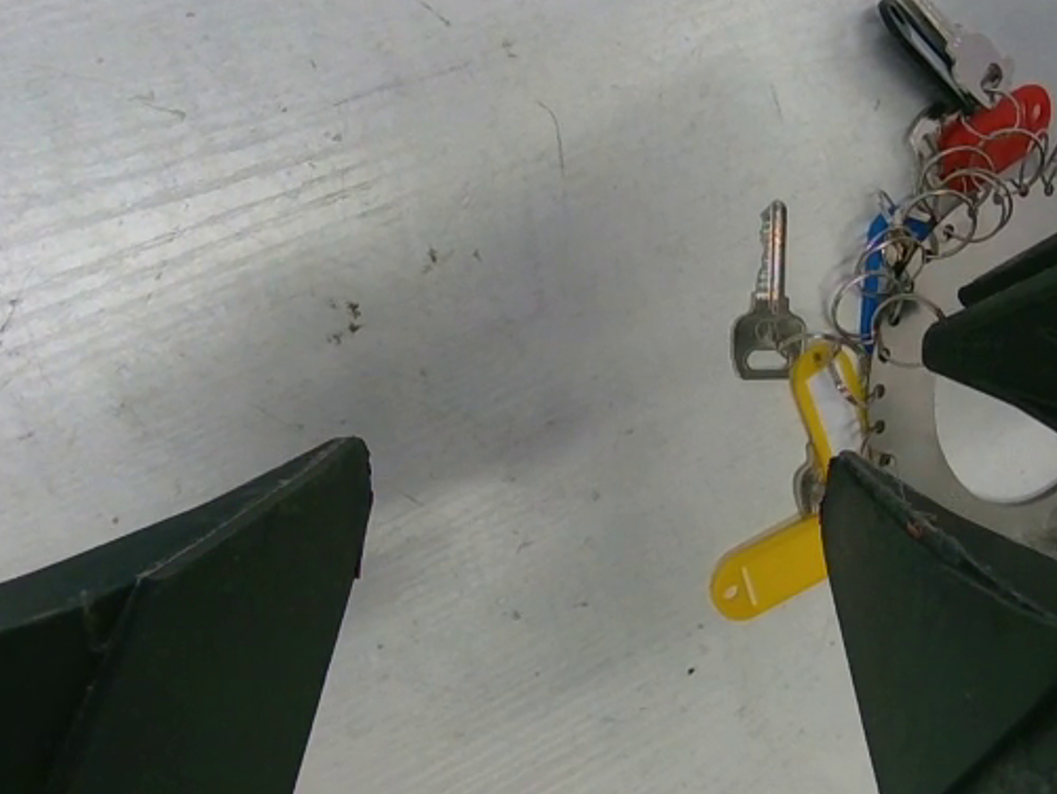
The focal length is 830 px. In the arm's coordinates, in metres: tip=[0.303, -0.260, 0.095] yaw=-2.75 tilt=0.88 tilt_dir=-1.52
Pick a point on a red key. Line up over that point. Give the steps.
Red key: at (973, 142)
Where the gripper would land: (495, 413)
Offset right in the picture ~ 0.151 m
Offset up in the picture ~ 0.083 m
Picture right, in the arm's axes = (cos(yaw), sin(yaw)) = (cos(-2.75), sin(-2.75)) = (-0.924, -0.382)
Picture up, in the arm's axes = (-sin(yaw), cos(yaw)) = (0.382, -0.924)
Move = offset right * picture right + offset up * picture up = 0.151 * (-0.924, -0.382) + 0.083 * (0.382, -0.924) = (-0.108, -0.134) m
Target = tip + move = (0.303, -0.260) + (-0.108, -0.134) = (0.195, -0.394) m
Length of the move = sqrt((-0.108)**2 + (-0.134)**2) = 0.172 m
Lined up before the move (within 0.02 m)? 0.172 >= 0.02, so no
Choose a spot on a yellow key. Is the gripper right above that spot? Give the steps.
Yellow key: at (773, 569)
Where the gripper would land: (495, 413)
Offset right in the picture ~ 0.086 m
Offset up in the picture ~ -0.051 m
Picture right, in the arm's axes = (cos(yaw), sin(yaw)) = (cos(-2.75), sin(-2.75)) = (-0.924, -0.382)
Picture up, in the arm's axes = (-sin(yaw), cos(yaw)) = (0.382, -0.924)
Move = offset right * picture right + offset up * picture up = 0.086 * (-0.924, -0.382) + (-0.051) * (0.382, -0.924) = (-0.099, 0.014) m
Target = tip + move = (0.303, -0.260) + (-0.099, 0.014) = (0.204, -0.246) m
Length of the move = sqrt((-0.099)**2 + 0.014**2) = 0.100 m
Lined up (within 0.02 m)? 0.100 >= 0.02, so no
